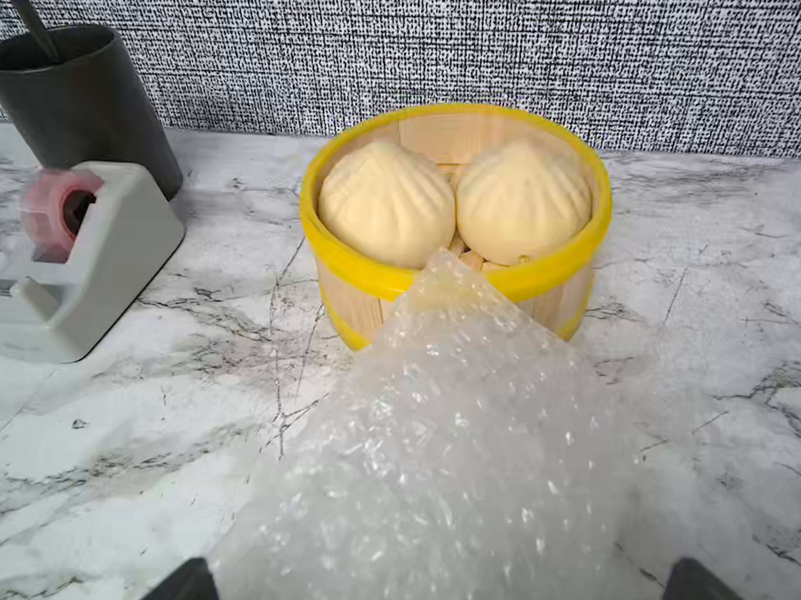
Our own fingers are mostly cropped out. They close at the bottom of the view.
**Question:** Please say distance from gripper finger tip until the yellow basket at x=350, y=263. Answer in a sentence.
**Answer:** The yellow basket lies roughly 14cm from the fingertips.

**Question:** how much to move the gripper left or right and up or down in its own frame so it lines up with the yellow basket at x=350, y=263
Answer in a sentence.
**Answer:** The alignment correction needed for the yellow basket at x=350, y=263 in the gripper frame is 4cm to the left and 2cm up.

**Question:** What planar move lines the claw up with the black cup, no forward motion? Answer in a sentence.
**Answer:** For a straight-on approach to the black cup, shift the end effector 22cm to the left and 8cm up.

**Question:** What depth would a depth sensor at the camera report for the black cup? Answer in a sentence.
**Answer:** The black cup sits 28cm from the camera.

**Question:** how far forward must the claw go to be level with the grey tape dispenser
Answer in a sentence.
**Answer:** To be level with the grey tape dispenser, the gripper must still advance 17cm.

